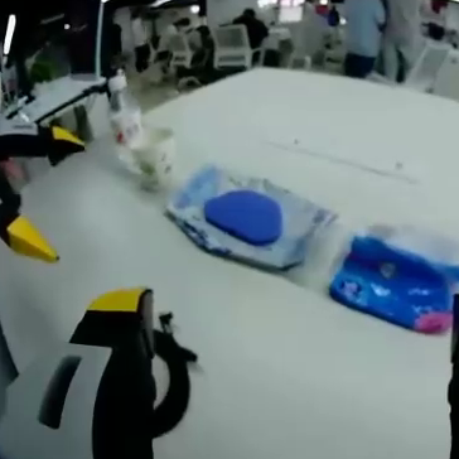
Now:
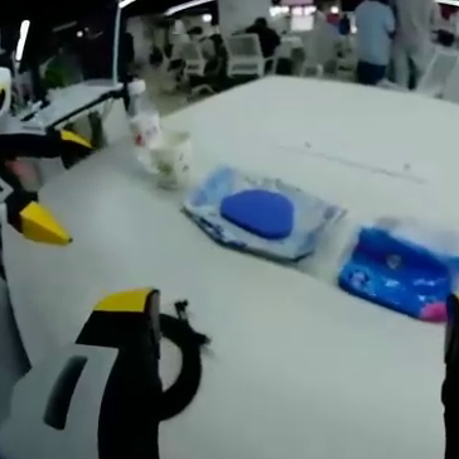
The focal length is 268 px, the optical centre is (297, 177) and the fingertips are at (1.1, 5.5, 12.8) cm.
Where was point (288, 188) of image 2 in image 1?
[275, 189]
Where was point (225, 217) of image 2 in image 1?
[209, 221]
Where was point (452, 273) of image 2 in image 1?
[448, 282]
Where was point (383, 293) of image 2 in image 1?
[377, 303]
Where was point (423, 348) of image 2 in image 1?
[419, 357]
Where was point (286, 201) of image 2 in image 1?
[273, 203]
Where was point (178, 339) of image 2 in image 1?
[164, 354]
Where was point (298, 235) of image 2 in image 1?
[286, 240]
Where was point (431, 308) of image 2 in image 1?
[426, 319]
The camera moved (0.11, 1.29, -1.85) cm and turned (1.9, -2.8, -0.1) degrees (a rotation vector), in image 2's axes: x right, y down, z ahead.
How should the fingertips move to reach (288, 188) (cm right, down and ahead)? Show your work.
In image 1: (275, 189)
Lens distortion: small
Without the rotation = (275, 189) rotated by (-1.9, 2.8, 0.1) degrees = (288, 198)
Parallax in y = 198 - 188 = 10 px
Pixels from centre = 198 - 177 = 21 px
Depth = (focal length · move down - pixels from centre · move ahead) / parallax = (268 · 1.29 - 21 · (-1.85)) / 10 = (345.72 - (-38.85)) / 10 = 384.57 / 10 = 38.5 cm
Right of the camera ≈ -1.4 cm
Down from the camera ≈ 1.7 cm
From the fingertips = (right, down, depth) - fingertips = (-1.4, 1.7, 38.5) - (1.1, 5.5, 12.8) = (-2.5, -3.8, 25.7) cm
Between the fingers? no
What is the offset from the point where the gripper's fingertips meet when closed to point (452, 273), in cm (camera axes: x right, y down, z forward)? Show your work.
In image 1: (448, 282)
Lens distortion: too large to triangulate
Depth by eye ≈ 22.7 cm
Right of the camera ≈ 15.7 cm
Down from the camera ≈ 9.8 cm
From the fingertips = (right, down, depth) - fingertips = (15.7, 9.8, 22.7) - (1.1, 5.5, 12.8) = (14.6, 4.3, 9.9) cm
Between the fingers? no
